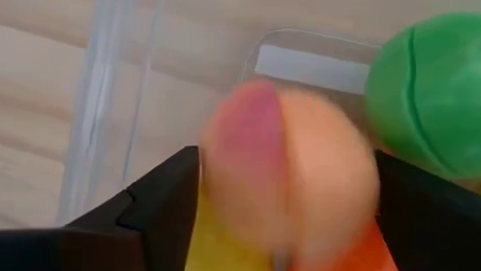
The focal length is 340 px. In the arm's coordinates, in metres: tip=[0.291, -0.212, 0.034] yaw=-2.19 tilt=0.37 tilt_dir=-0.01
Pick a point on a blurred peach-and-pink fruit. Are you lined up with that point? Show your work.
Blurred peach-and-pink fruit: at (291, 177)
Going straight down, the gripper lands at: (278, 162)
Error right in the image ≈ 0.006 m
Error up in the image ≈ 0.000 m
Image right, in the arm's axes = (cos(yaw), sin(yaw)) = (cos(-2.19), sin(-2.19)) = (-0.580, -0.814)
Image up, in the arm's axes = (-sin(yaw), cos(yaw)) = (0.814, -0.580)
Move = error right * image right + error up * image up = 0.006 * (-0.580, -0.814) + 0.000 * (0.814, -0.580) = (-0.003, -0.005) m
Goal = tip + move = (0.291, -0.212) + (-0.003, -0.005) = (0.288, -0.217) m
Distance to move = sqrt((-0.003)^2 + (-0.005)^2) = 0.006 m
Lined up (within 0.02 m)? 0.006 < 0.02, so yes
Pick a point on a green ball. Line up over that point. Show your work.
Green ball: at (463, 92)
Going straight down, the gripper lands at: (278, 162)
Error right in the image ≈ 0.051 m
Error up in the image ≈ 0.023 m
Image right, in the arm's axes = (cos(yaw), sin(yaw)) = (cos(-2.19), sin(-2.19)) = (-0.580, -0.814)
Image up, in the arm's axes = (-sin(yaw), cos(yaw)) = (0.814, -0.580)
Move = error right * image right + error up * image up = 0.051 * (-0.580, -0.814) + 0.023 * (0.814, -0.580) = (-0.011, -0.055) m
Goal = tip + move = (0.291, -0.212) + (-0.011, -0.055) = (0.280, -0.267) m
Distance to move = sqrt((-0.011)^2 + (-0.055)^2) = 0.056 m
Lined up before the move (within 0.02 m)? 0.056 >= 0.02, so no
